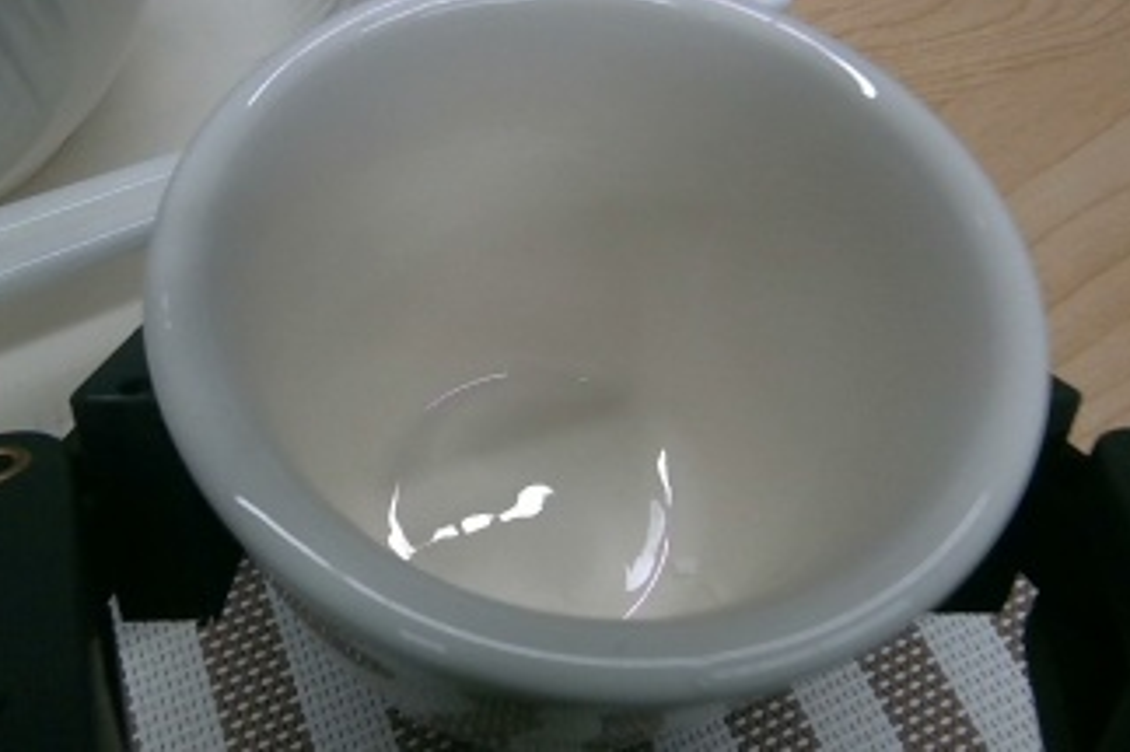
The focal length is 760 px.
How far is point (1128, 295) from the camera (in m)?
0.141
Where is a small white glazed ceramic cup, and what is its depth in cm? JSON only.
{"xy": [676, 473], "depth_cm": 11.2}
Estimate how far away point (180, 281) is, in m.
0.072
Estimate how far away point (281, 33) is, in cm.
14.6
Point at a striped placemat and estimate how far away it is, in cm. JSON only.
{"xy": [239, 680], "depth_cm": 11.1}
